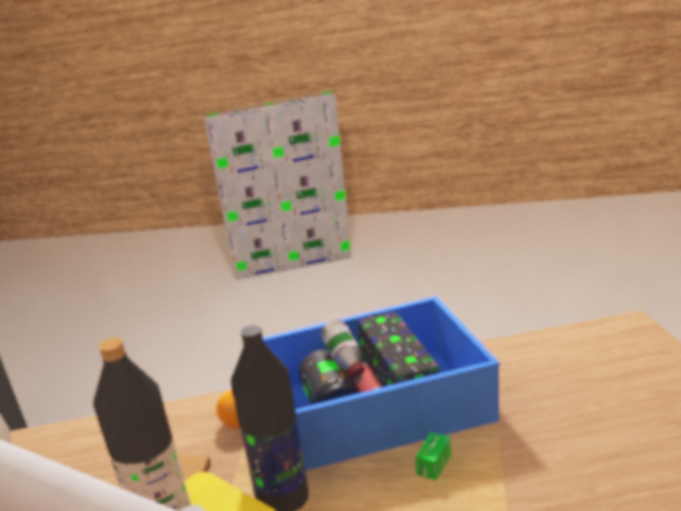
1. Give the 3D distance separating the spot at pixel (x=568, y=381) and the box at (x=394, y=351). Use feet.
approx. 1 foot
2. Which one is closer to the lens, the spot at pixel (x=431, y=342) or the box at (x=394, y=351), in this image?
the box at (x=394, y=351)
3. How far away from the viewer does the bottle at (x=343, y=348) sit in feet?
approx. 4 feet
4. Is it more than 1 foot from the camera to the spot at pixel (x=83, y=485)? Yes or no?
yes
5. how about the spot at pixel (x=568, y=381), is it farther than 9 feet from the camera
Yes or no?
no
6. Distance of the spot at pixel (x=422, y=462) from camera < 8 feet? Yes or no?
yes
